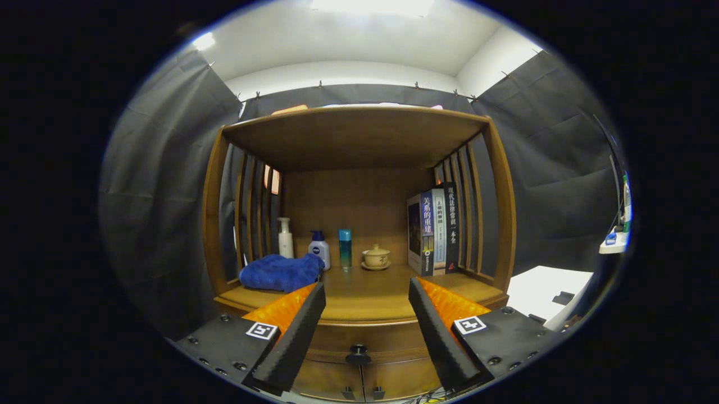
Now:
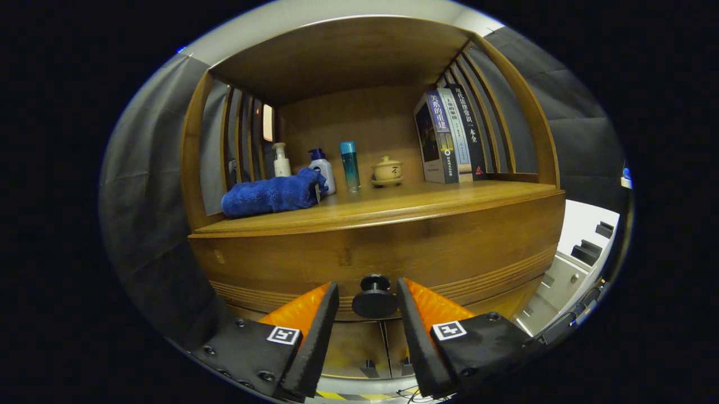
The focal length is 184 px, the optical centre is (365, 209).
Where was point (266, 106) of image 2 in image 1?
[274, 172]
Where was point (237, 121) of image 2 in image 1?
[250, 193]
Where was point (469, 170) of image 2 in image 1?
[443, 266]
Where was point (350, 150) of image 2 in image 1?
[347, 238]
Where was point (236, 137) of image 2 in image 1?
[248, 212]
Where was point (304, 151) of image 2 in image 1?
[305, 223]
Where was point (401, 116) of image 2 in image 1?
[395, 202]
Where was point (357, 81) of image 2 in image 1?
[362, 163]
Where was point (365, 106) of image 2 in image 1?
[365, 188]
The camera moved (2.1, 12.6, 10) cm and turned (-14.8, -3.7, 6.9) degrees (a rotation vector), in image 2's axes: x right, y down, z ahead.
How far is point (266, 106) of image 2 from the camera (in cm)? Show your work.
In image 1: (274, 172)
Lens distortion: too large to triangulate
Estimated depth ≈ 43.3 cm
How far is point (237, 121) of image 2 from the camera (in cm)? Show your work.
In image 1: (250, 193)
Lens distortion: too large to triangulate
Estimated depth ≈ 30.3 cm
